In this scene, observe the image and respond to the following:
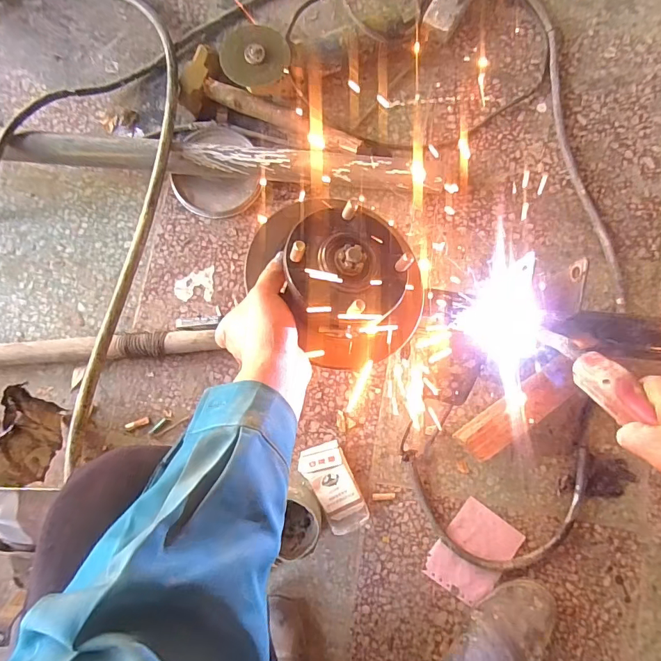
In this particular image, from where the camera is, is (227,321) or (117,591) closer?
(117,591)

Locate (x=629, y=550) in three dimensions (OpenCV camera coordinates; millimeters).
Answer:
(429, 316, 597)

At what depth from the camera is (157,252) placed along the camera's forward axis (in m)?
0.68

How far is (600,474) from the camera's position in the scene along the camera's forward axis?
0.61 meters

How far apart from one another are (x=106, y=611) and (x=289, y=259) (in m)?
0.31

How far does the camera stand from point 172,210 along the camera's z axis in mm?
686

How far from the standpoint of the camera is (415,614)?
1.945 ft

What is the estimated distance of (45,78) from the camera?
2.385ft

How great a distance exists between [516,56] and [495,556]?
81.6cm

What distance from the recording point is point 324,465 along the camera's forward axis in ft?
1.98

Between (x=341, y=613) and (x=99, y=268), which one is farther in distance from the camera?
(x=99, y=268)

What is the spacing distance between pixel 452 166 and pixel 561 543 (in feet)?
1.94

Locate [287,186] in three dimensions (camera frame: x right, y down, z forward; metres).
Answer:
(-0.071, -0.240, 0.690)

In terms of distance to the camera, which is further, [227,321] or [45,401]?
[45,401]

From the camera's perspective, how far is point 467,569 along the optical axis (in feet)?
1.95

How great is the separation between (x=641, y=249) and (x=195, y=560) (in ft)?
2.52

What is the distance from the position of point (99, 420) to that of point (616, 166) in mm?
925

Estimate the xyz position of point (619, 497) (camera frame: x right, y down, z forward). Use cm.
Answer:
(42.3, 24.5, 60.8)

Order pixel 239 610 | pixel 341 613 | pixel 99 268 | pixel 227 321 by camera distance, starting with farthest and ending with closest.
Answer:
pixel 99 268 → pixel 341 613 → pixel 227 321 → pixel 239 610

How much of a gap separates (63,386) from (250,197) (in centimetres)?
41.6

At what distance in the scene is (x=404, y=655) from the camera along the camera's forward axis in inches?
23.06

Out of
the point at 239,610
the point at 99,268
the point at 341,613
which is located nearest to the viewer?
the point at 239,610

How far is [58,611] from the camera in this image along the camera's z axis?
0.20m
